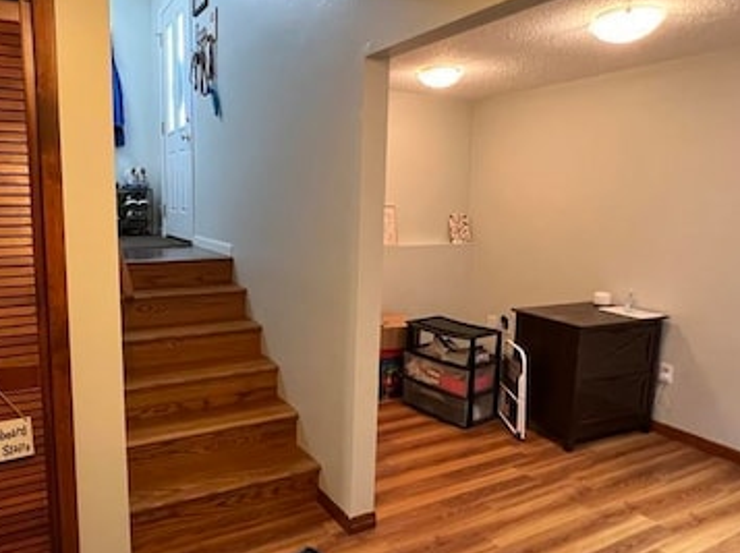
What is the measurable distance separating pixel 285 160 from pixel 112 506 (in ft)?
5.72

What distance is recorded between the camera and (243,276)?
126 inches

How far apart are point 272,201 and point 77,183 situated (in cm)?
134

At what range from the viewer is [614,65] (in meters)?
3.55

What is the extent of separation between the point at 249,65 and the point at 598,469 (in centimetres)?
294

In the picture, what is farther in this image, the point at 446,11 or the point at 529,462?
the point at 529,462

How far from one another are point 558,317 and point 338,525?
5.97 ft

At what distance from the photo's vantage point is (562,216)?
13.3 feet

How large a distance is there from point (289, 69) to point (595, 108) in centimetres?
221

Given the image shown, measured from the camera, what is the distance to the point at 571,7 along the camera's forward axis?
241 centimetres

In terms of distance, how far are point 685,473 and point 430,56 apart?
105 inches

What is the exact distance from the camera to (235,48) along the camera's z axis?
3104 millimetres

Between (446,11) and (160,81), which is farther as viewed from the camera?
(160,81)

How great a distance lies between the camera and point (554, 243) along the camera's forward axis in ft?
13.5

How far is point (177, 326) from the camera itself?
9.55 feet

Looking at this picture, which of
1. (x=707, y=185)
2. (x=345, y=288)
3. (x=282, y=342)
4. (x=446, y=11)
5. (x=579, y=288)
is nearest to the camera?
(x=446, y=11)

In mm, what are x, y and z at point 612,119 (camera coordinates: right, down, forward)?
(1499, -1016, 3756)

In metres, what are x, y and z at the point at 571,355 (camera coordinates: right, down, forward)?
(1.11, 0.45, 3.34)

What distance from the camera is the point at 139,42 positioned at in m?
4.84

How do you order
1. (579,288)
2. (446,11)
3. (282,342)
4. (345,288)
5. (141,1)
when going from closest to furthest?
(446,11), (345,288), (282,342), (579,288), (141,1)

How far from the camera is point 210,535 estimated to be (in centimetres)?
223

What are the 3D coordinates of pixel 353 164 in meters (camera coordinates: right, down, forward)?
(-0.09, -0.46, 2.22)

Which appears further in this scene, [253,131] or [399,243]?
[399,243]
